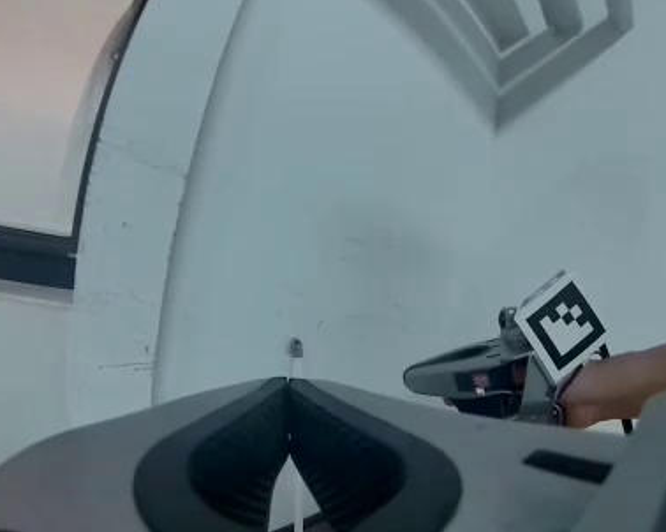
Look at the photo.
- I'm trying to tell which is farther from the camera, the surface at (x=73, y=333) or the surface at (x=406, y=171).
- The surface at (x=406, y=171).
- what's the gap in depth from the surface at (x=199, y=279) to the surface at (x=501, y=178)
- 508 mm.
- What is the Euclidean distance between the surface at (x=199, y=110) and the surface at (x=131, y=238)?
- 170 mm.
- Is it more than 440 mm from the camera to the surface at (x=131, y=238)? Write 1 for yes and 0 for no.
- 0
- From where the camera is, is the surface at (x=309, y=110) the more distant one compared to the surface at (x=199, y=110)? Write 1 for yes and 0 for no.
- 1
